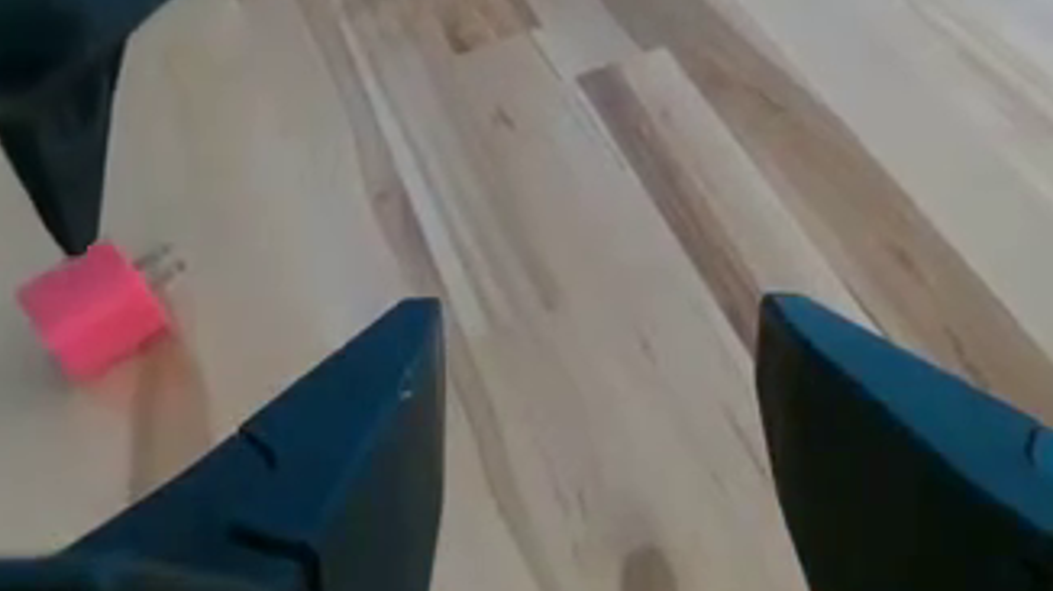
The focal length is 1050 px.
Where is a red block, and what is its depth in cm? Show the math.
Pixel: (95, 311)
Edges: (42, 341), (145, 279)
Apparent size = √((145 - 42)² + (341 - 279)²) = 120 px
Physical size ≈ 4.1 cm
Distance from the camera = focal length · physical size / apparent size = 1050 · 4.1 / 120 = 35.9 cm
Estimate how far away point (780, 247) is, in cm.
39.4
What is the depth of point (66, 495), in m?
0.358
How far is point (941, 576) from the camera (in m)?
0.071
